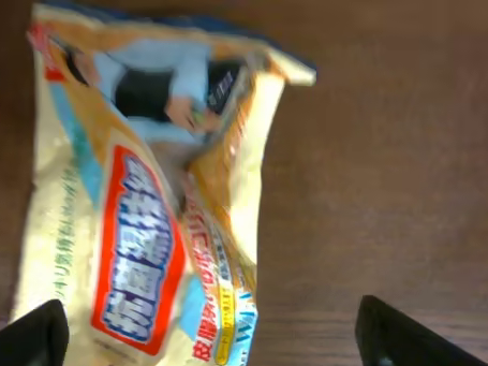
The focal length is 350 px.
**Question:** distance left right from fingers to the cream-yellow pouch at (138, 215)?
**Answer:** 3.0 centimetres left, more or less.

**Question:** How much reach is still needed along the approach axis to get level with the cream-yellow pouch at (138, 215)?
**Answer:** Something like 5.3 centimetres.

